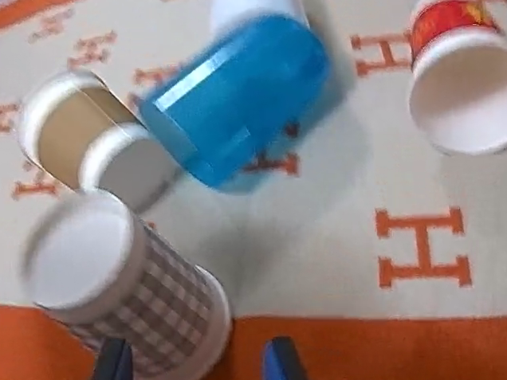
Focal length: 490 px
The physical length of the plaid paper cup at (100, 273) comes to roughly 10.4 cm.
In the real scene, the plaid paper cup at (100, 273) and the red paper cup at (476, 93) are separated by 21.1 cm, point to point.
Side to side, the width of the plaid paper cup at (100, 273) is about 5.4 cm.
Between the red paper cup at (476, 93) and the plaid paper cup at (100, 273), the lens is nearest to the plaid paper cup.
